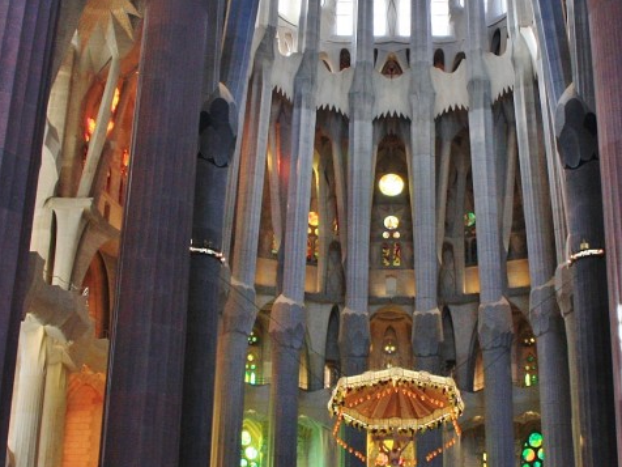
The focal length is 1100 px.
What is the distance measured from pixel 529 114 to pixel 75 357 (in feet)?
43.0

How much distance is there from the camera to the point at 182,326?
15.6 m

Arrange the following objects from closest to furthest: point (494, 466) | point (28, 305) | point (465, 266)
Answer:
point (28, 305)
point (494, 466)
point (465, 266)

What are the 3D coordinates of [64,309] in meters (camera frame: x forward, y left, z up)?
(21.67, 4.78, -1.46)

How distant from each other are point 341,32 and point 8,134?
2505 centimetres

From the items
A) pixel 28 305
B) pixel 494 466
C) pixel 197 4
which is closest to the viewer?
pixel 197 4

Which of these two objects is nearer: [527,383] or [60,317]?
[60,317]

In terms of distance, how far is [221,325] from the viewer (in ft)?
88.6

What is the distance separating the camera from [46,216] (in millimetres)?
22617

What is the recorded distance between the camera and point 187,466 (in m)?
18.3

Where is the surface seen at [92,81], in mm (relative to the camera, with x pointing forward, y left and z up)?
(24158, 4805, 3336)

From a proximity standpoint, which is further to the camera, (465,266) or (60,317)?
(465,266)

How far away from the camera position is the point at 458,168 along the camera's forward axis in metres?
33.3

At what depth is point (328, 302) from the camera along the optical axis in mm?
32302

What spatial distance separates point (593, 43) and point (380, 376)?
341 inches

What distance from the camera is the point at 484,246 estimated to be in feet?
97.4

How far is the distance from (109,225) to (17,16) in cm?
1315

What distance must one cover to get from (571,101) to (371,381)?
689 cm

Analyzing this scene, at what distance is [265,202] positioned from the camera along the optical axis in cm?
3295

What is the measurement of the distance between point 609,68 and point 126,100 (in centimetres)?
1295

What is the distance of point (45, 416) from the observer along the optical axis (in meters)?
22.7

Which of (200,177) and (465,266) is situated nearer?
(200,177)

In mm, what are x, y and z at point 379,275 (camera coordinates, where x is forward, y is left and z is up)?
(33298, -2082, -1257)
